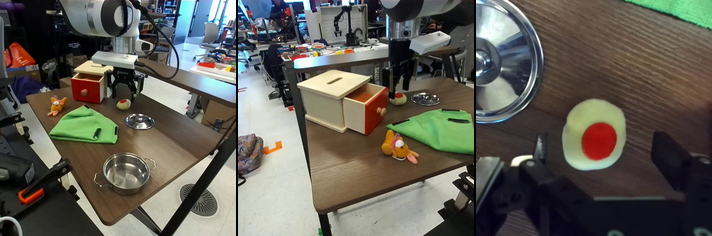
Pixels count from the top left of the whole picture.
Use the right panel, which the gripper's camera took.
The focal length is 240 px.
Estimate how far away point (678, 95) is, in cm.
18.9
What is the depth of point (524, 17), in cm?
17.2
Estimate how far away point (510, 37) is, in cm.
17.6
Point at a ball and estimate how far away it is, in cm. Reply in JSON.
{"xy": [593, 134], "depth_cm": 17.7}
